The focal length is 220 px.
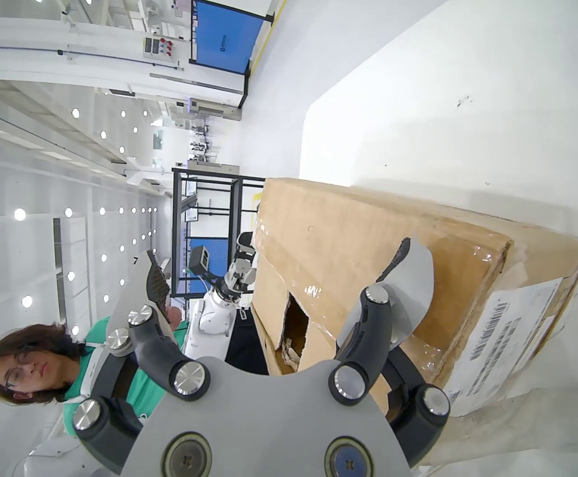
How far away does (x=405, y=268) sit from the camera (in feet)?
0.294

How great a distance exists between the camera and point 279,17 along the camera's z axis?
108.79 inches

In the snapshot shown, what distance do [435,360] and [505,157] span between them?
0.206 meters

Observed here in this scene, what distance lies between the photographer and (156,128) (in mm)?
5021

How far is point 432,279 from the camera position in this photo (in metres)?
0.085

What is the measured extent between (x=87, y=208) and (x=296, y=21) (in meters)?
5.232

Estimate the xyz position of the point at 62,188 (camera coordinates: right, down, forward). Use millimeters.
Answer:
(-4117, -842, 4050)

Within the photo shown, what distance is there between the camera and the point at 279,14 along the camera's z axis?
2.724 m

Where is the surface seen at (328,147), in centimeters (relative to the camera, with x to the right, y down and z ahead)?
(11.3, -18.7, 47.9)

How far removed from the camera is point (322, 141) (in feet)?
1.646

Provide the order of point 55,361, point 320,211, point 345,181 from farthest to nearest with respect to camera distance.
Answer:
point 55,361 → point 345,181 → point 320,211

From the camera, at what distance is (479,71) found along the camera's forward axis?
0.651ft

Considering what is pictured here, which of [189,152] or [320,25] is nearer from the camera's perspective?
[320,25]

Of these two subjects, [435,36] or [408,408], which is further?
[435,36]

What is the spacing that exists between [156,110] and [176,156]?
3.663ft

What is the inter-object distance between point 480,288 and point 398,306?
0.157 ft

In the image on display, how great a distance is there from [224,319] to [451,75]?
0.601m

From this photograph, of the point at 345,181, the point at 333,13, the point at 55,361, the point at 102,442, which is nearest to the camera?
the point at 102,442

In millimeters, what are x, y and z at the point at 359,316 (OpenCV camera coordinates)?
(31, 32, 80)

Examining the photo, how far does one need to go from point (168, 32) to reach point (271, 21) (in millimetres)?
2067

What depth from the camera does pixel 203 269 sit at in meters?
0.467

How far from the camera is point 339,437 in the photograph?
4.8 cm

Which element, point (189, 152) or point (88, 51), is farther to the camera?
point (189, 152)
